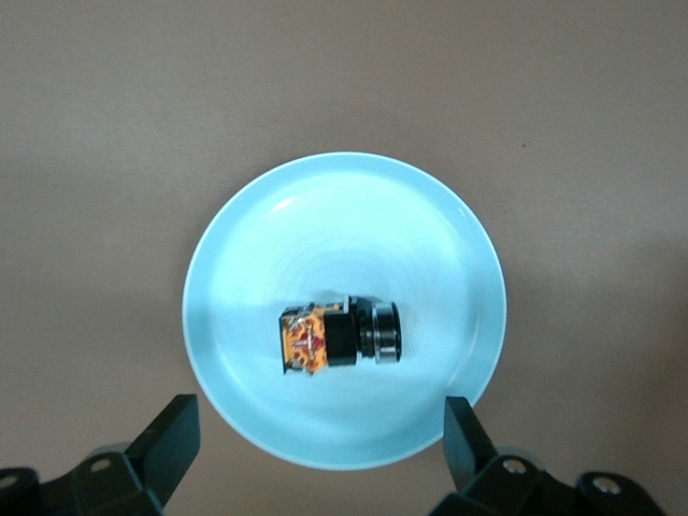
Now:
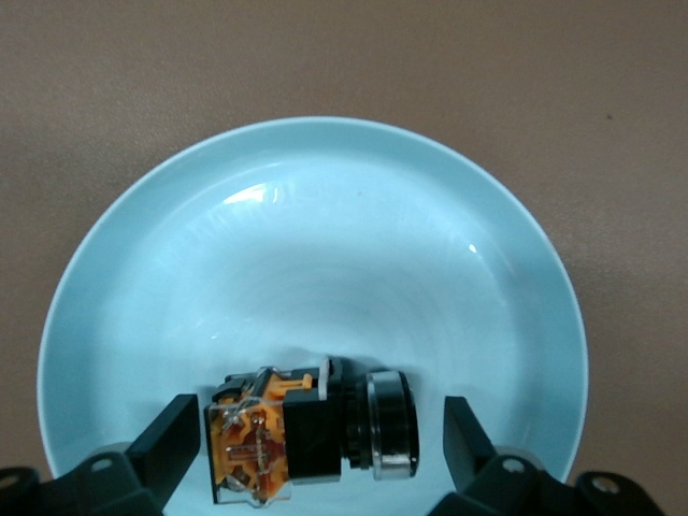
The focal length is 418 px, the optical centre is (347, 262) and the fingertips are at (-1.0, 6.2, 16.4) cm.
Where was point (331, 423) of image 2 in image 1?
[350, 329]
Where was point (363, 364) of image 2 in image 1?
[369, 299]
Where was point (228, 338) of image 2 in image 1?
[287, 283]
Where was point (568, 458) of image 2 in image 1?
[494, 354]
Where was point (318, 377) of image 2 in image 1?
[343, 305]
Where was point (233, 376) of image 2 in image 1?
[290, 307]
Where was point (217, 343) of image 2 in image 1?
[281, 286]
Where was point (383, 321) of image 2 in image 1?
[382, 274]
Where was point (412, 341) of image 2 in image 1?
[400, 285]
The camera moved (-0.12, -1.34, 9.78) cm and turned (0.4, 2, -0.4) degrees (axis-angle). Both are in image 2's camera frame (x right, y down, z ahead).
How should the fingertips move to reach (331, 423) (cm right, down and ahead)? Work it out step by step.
Match in image 1: (350, 329)
Lens distortion: small
Without the rotation = (350, 329) rotated by (-0.4, -2, 0.4) degrees = (335, 332)
Shift in y = 332 − 423 = -91 px
Pixels from centre = 332 − 262 = 70 px
Depth = (focal length × move down − pixels from centre × move ahead) / shift = (418 × (-1.34) − 70 × 9.78) / (-91) = (-560.12 − 684.6) / (-91) = -1244.72 / (-91) = 13.7 cm
Right of the camera = (x − centre x) × depth / focal length = (331 − 347) × 13.7 / 418 = -0.5 cm
Down from the camera = (y − centre y) × depth / focal length = (423 − 262) × 13.7 / 418 = 5.3 cm
From the fingertips = (right, down, depth) − fingertips = (-0.5, 5.3, 13.7) − (-1.0, 6.2, 16.4) = (0.5, -0.9, -2.7) cm
Between the fingers? maybe
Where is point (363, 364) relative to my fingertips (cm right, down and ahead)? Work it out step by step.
Match in image 1: (369, 299)
Lens distortion: small
Without the rotation = (369, 299) rotated by (-0.4, -2, 0.4) degrees = (354, 302)
Shift in y = 302 − 364 = -62 px
Pixels from centre = 302 − 262 = 40 px
Depth = (focal length × move down − pixels from centre × move ahead) / shift = (418 × (-1.34) − 40 × 9.78) / (-62) = (-560.12 − 391.2) / (-62) = -951.32 / (-62) = 15.3 cm
Right of the camera = (x − centre x) × depth / focal length = (363 − 347) × 15.3 / 418 = 0.6 cm
Down from the camera = (y − centre y) × depth / focal length = (364 − 262) × 15.3 / 418 = 3.7 cm
From the fingertips = (right, down, depth) − fingertips = (0.6, 3.7, 15.3) − (-1.0, 6.2, 16.4) = (1.6, -2.5, -1.1) cm
Between the fingers? no
